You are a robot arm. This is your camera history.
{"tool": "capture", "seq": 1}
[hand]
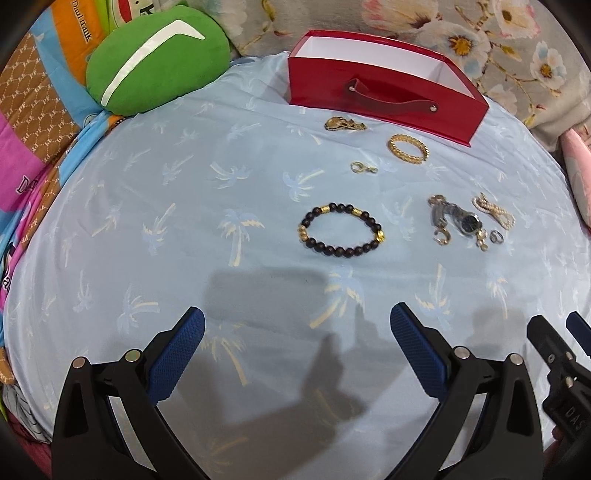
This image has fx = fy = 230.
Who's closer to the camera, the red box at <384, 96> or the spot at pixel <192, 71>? red box at <384, 96>
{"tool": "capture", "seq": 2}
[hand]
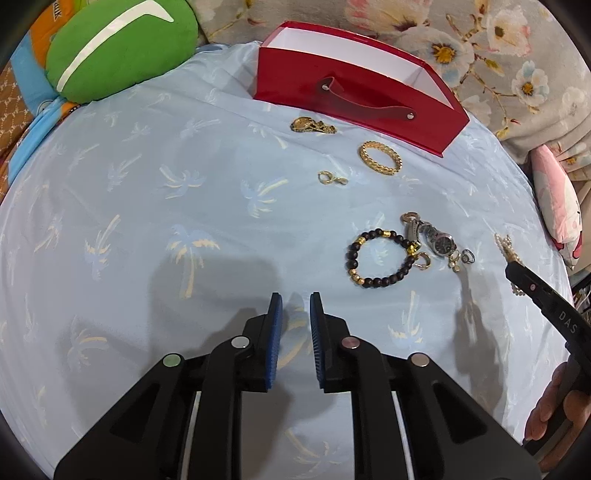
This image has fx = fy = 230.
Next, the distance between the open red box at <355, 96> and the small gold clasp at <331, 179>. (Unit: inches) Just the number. 5.8
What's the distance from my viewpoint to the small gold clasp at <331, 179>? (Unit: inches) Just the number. 8.8
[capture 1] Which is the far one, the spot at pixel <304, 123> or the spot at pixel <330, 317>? spot at pixel <304, 123>
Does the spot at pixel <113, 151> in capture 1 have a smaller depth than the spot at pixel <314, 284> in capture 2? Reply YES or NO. NO.
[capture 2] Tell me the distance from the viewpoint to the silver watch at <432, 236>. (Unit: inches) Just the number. 8.1
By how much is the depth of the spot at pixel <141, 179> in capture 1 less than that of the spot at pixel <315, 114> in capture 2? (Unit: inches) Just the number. 1.7
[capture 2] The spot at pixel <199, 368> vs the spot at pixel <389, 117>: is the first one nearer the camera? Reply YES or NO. YES.
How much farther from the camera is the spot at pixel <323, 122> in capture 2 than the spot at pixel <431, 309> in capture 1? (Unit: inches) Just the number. 4.9
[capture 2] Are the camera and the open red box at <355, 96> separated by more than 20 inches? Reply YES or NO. NO.
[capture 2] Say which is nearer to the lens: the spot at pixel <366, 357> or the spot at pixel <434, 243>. spot at pixel <366, 357>
